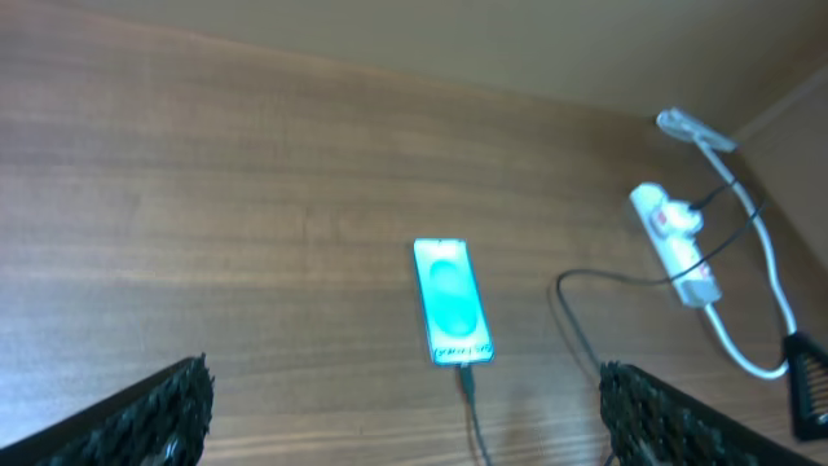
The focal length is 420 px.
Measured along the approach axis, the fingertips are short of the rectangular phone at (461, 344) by 27.2 centimeters.
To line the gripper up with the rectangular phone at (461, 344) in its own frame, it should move 4.8 centimeters to the right and 22.5 centimeters down.
